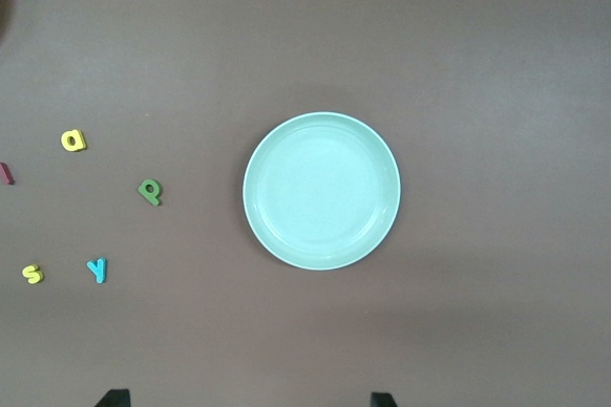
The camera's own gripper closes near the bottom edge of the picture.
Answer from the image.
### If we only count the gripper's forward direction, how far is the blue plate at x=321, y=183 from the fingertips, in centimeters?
37.8 centimeters.

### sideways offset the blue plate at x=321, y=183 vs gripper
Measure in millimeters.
Right by 67 millimeters.

